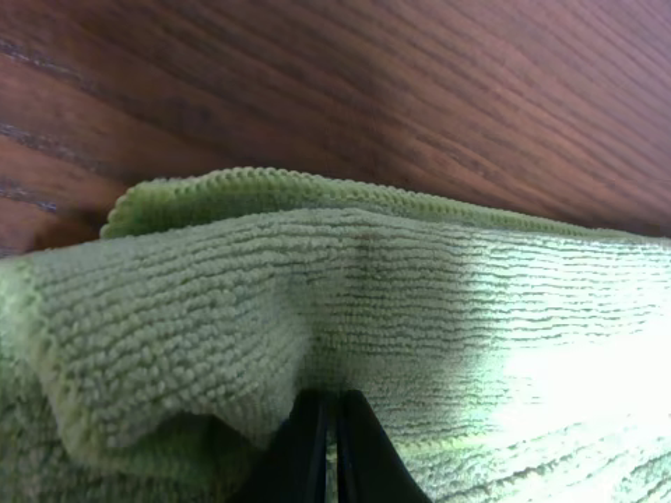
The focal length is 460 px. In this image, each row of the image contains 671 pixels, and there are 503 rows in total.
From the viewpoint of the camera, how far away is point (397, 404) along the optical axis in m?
0.10

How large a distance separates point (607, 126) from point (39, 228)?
0.18 metres

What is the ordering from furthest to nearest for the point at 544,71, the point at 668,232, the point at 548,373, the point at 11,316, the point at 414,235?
the point at 668,232 > the point at 544,71 > the point at 548,373 > the point at 414,235 > the point at 11,316

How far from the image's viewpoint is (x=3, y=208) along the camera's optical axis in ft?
0.24

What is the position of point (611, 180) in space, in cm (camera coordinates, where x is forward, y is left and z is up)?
(16.7, -10.1, 2.6)

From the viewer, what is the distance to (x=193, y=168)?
0.293 ft

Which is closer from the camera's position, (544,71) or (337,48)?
(337,48)

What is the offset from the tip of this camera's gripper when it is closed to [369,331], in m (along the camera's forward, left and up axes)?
(0.000, -0.010, 0.017)

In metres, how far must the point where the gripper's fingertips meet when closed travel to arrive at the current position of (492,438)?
0.05

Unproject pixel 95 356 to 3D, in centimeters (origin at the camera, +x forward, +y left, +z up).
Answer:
(6.5, 3.5, -1.5)

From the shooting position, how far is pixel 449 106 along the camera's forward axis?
0.13 meters

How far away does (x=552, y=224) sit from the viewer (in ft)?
0.47

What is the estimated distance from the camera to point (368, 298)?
94 mm

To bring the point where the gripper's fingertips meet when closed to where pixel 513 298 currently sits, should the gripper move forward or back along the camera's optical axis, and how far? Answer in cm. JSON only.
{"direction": "forward", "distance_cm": 2.0}

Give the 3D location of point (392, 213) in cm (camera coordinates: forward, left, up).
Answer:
(10.7, -1.3, 0.9)

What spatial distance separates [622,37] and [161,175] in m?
0.18

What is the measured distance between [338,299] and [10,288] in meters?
0.05

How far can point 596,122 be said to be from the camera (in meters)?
0.16

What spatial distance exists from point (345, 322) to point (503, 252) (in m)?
0.05

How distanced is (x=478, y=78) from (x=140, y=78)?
3.67 inches

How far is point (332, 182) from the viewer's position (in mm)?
101

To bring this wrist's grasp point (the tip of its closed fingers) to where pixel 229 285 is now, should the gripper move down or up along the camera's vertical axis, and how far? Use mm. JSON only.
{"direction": "up", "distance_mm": 28}

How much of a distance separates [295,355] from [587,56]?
5.93 inches

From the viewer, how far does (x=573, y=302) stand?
0.13 metres

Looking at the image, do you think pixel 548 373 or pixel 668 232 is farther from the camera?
pixel 668 232

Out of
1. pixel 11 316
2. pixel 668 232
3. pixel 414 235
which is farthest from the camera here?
pixel 668 232

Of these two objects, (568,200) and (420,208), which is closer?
(420,208)
